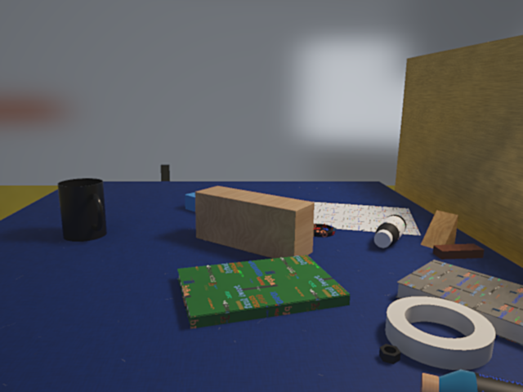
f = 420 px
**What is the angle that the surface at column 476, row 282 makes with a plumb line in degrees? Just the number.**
90

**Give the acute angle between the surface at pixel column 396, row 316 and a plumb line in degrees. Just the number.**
90

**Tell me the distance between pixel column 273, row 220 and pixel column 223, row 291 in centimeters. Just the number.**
18.2

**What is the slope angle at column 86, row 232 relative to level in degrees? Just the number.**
90

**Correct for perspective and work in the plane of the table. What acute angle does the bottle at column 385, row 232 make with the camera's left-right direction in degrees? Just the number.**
60

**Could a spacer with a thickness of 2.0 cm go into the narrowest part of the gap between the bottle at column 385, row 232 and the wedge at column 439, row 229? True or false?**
true

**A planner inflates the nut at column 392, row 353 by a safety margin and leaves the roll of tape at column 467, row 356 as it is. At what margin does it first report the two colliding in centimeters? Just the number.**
0.9

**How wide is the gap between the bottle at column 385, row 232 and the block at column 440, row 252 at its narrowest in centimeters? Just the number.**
6.1

